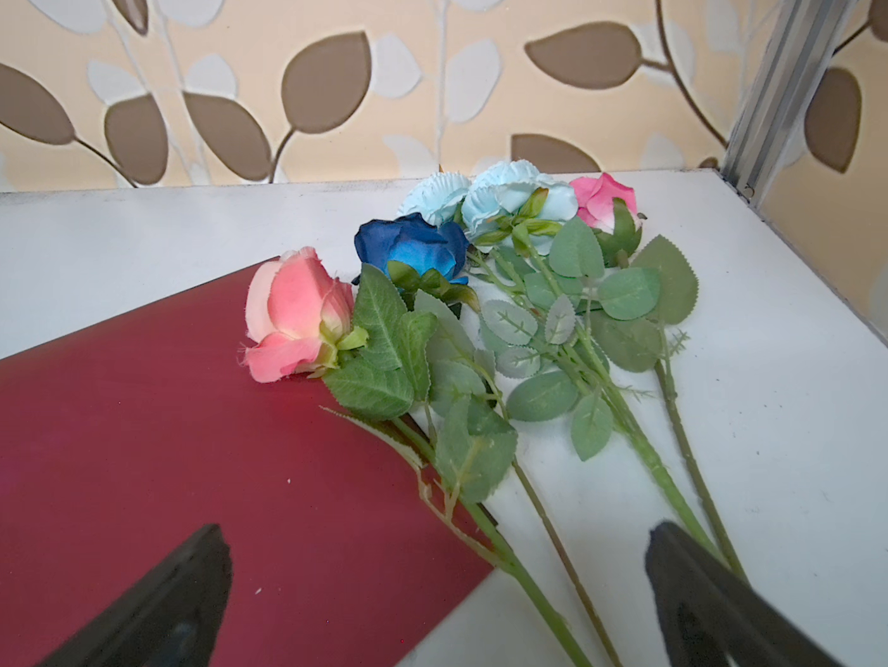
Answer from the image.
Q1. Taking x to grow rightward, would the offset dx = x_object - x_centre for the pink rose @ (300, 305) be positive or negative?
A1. Negative.

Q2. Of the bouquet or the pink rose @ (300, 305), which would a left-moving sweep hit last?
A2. The pink rose.

